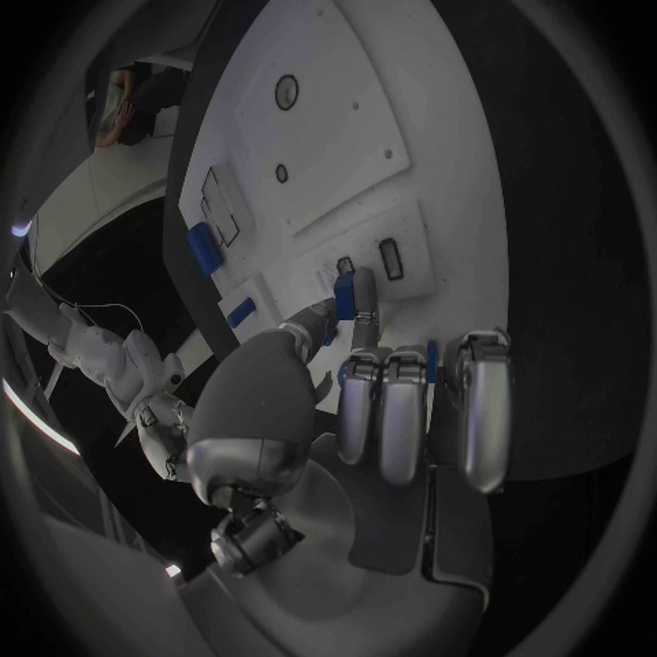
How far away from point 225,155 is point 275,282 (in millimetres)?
125

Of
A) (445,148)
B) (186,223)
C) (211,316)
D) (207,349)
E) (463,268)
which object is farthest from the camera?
(207,349)

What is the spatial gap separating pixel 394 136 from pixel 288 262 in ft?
0.414

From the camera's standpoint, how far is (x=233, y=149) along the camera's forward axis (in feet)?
0.436

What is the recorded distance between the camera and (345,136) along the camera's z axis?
8.6 cm

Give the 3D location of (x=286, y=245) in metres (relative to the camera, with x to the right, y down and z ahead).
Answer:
(-0.041, -0.061, 0.162)

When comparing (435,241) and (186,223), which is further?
(186,223)

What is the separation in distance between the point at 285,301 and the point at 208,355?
139.3 cm

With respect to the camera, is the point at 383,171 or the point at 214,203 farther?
the point at 214,203

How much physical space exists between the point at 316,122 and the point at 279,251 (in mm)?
101

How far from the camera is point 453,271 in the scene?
0.332 feet

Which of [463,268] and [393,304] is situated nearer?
[463,268]

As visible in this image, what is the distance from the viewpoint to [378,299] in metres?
0.134

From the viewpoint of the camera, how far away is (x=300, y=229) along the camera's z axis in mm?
135

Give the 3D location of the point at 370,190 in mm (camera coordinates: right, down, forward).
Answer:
(24, -69, 104)

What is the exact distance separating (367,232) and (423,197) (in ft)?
0.127

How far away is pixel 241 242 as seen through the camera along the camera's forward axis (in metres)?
0.192

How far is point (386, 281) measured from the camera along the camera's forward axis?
0.123 metres

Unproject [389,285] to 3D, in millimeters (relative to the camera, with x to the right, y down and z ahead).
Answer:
(40, -24, 124)

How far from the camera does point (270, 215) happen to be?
0.153 meters

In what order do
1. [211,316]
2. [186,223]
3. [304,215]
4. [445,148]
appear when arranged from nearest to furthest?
[445,148] < [304,215] < [186,223] < [211,316]

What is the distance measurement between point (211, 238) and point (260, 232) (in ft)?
0.321

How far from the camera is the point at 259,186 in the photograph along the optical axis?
0.142 metres
